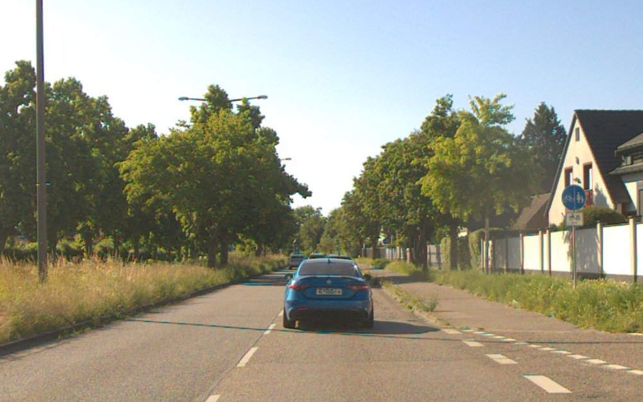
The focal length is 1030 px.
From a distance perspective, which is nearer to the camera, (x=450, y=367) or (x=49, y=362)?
(x=450, y=367)

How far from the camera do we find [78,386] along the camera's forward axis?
470 inches

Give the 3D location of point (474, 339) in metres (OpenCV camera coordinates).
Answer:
(2.67, 2.31, 17.80)

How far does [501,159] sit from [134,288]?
48.7 ft

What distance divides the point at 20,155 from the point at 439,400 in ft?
225

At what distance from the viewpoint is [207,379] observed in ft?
41.0

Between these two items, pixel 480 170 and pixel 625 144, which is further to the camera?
pixel 625 144

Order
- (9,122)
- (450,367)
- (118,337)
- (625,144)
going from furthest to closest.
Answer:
(9,122) > (625,144) > (118,337) > (450,367)

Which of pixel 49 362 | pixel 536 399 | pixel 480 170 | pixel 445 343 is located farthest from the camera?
pixel 480 170

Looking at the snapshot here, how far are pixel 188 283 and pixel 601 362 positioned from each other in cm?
2613

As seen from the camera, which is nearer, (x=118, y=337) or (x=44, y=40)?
(x=118, y=337)

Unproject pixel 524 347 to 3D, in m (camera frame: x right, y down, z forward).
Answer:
(3.18, 2.20, 16.01)

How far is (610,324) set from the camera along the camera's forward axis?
18.6 m

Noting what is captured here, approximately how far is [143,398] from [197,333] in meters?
9.29

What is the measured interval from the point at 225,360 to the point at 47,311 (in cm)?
644

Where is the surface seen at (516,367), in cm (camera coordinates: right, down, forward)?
(245, 200, 1281)

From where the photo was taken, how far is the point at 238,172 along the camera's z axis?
57.1 m

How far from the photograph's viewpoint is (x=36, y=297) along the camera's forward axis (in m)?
19.9

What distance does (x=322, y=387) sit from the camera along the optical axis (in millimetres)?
11547

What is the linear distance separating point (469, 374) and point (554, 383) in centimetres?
121

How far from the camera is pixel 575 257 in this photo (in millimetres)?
37434

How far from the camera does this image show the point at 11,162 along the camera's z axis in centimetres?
7279

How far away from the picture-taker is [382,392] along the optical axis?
35.3ft
